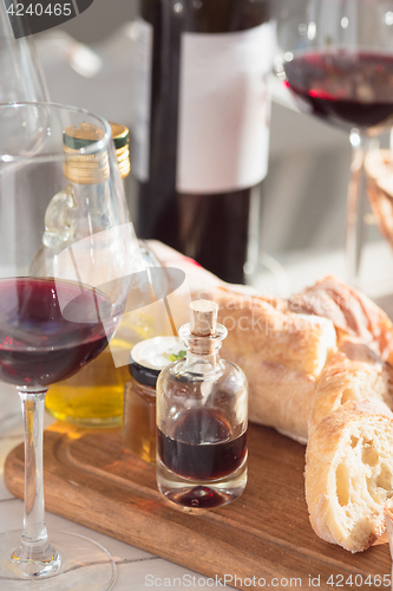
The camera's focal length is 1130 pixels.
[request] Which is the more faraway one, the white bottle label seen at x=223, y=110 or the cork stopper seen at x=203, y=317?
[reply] The white bottle label.
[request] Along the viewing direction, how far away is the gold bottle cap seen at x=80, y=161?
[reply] 506 mm.
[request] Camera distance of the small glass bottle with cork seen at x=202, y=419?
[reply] 596 mm.
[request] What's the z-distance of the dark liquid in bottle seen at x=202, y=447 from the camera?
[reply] 591 mm.
